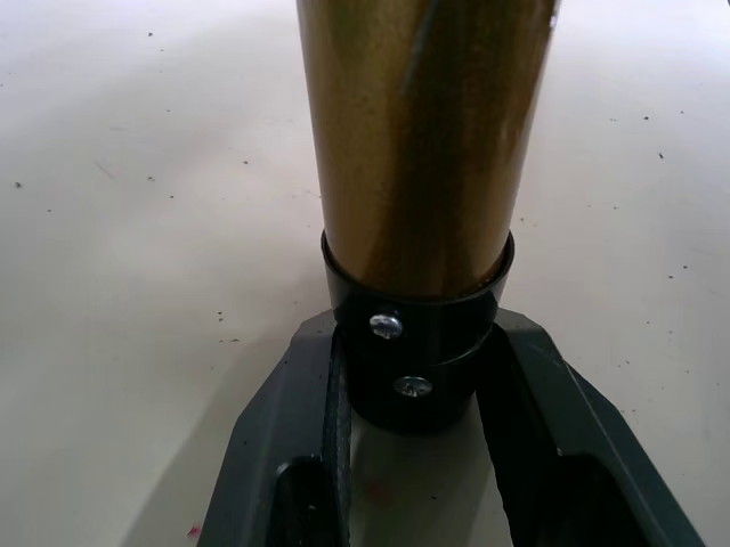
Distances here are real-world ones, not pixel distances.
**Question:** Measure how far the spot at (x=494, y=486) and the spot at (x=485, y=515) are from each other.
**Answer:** 0.006 m

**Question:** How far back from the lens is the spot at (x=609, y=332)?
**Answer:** 0.122 m

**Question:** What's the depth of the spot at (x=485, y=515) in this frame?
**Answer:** 0.087 m

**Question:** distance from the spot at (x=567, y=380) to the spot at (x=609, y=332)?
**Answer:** 0.067 m

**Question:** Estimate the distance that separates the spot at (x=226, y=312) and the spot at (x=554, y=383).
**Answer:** 0.085 m

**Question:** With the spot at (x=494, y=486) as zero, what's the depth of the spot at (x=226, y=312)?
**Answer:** 0.028 m

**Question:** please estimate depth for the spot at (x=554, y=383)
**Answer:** 0.066 m

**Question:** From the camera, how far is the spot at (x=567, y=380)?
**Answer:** 0.066 m

